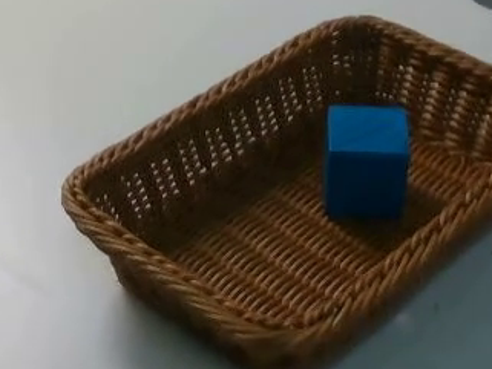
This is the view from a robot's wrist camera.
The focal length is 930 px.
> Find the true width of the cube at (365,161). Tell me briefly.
2.0in or so.
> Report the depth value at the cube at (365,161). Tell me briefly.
I'd estimate 23.1in.
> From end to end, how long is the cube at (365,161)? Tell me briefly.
Best guess, 2.9in.
